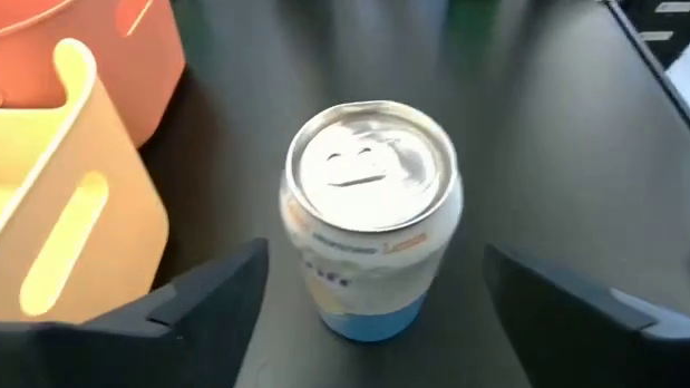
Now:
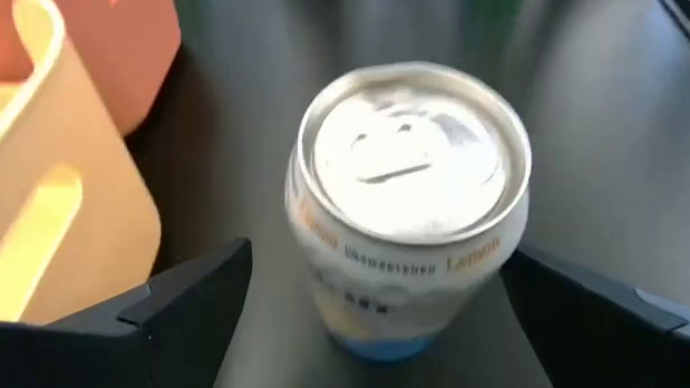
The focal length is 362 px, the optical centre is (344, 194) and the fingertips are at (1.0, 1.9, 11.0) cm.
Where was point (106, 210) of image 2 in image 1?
[125, 206]
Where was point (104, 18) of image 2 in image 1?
[119, 49]
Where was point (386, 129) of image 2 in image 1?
[352, 150]
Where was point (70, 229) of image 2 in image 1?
[97, 223]
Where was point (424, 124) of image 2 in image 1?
[381, 147]
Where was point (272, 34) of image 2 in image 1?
[270, 56]
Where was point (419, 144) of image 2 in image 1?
[377, 161]
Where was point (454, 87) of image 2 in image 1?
[405, 117]
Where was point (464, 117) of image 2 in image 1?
[411, 140]
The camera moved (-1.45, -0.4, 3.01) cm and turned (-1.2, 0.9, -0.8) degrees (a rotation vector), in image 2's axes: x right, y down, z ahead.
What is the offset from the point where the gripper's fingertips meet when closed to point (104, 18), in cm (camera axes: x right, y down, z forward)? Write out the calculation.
Match in image 1: (119, 49)
Lens distortion: small
Corrected for the turn = (119, 49) rotated by (1.2, -0.9, 0.8) degrees = (111, 35)
Disparity in y = 35 - 18 = 17 px
Pixels from centre = 35 - 194 = -159 px
Depth = (focal length * move down - pixels from centre * move ahead) / disparity = (362 * (-0.4) - (-159) * 3.01) / 17 = (-144.8 - (-478.59)) / 17 = 333.79 / 17 = 19.6 cm
Right of the camera: about -13.2 cm
Down from the camera: about -9.7 cm
From the fingertips = (right, down, depth) - fingertips = (-13.2, -9.7, 19.6) - (1.0, 1.9, 11.0) = (-14.2, -11.6, 8.6) cm
Between the fingers? no
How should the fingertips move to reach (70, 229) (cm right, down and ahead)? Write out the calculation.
Match in image 1: (97, 223)
Lens distortion: small
Corrected for the turn = (97, 223) rotated by (1.2, -0.9, 0.8) degrees = (89, 212)
Disparity in x = 89 - 70 = 19 px
Pixels from centre = 89 - 344 = -255 px
Depth = (focal length * move right - pixels from centre * move ahead) / disparity = (362 * (-1.45) - (-255) * 3.01) / 19 = (-524.9 - (-767.55)) / 19 = 242.65 / 19 = 12.8 cm
Right of the camera = (x - centre x) * depth / focal length = (70 - 344) * 12.8 / 362 = -9.7 cm
Down from the camera = (y - centre y) * depth / focal length = (229 - 194) * 12.8 / 362 = 1.2 cm
From the fingertips = (right, down, depth) - fingertips = (-9.7, 1.2, 12.8) - (1.0, 1.9, 11.0) = (-10.7, -0.7, 1.8) cm
Between the fingers? no
